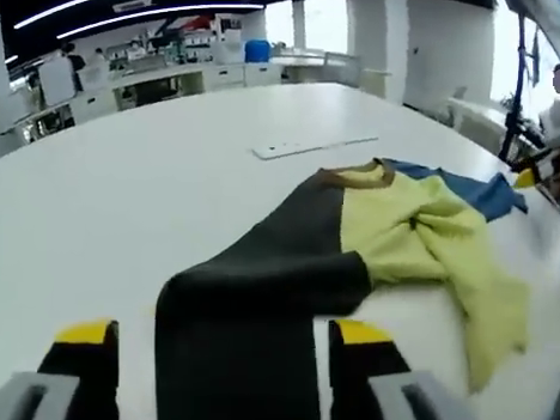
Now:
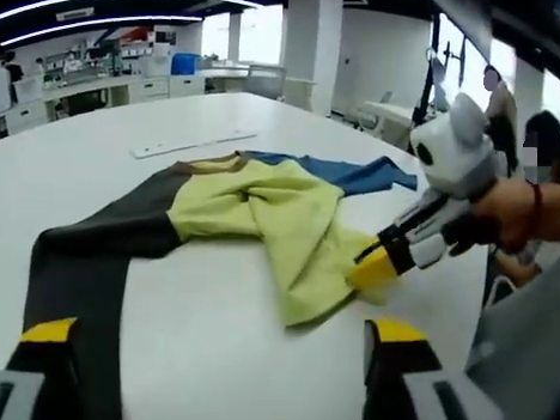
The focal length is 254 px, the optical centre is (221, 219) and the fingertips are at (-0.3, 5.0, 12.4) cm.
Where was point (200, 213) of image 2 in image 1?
[386, 251]
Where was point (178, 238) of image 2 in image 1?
[370, 288]
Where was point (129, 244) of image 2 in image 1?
[318, 298]
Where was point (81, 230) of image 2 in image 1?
[251, 277]
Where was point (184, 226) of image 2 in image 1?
[378, 272]
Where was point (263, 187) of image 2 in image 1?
[430, 213]
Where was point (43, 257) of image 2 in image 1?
[180, 315]
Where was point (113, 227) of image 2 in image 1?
[298, 275]
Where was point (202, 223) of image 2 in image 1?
[398, 267]
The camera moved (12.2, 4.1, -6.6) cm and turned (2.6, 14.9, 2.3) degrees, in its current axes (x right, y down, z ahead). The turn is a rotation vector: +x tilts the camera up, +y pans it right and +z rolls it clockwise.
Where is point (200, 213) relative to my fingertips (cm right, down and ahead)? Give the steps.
Match in image 1: (386, 251)
Lens distortion: too large to triangulate
Depth ≈ 29.1 cm
Right of the camera = (x − centre x) × depth ÷ focal length = (200 − 221) × 29.1 ÷ 254 = -2.4 cm
Down from the camera = (y − centre y) × depth ÷ focal length = (213 − 219) × 29.1 ÷ 254 = -0.7 cm
From the fingertips = (right, down, depth) − fingertips = (-2.4, -0.7, 29.1) − (-0.3, 5.0, 12.4) = (-2.1, -5.7, 16.7) cm
Is that point where the fingertips would close? no
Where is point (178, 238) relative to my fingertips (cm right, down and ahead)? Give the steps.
Match in image 1: (370, 288)
Lens distortion: too large to triangulate
Depth ≈ 26.6 cm
Right of the camera = (x − centre x) × depth ÷ focal length = (178 − 221) × 26.6 ÷ 254 = -4.5 cm
Down from the camera = (y − centre y) × depth ÷ focal length = (238 − 219) × 26.6 ÷ 254 = 2.0 cm
From the fingertips = (right, down, depth) − fingertips = (-4.5, 2.0, 26.6) − (-0.3, 5.0, 12.4) = (-4.2, -3.0, 14.2) cm
Is that point where the fingertips would close? no
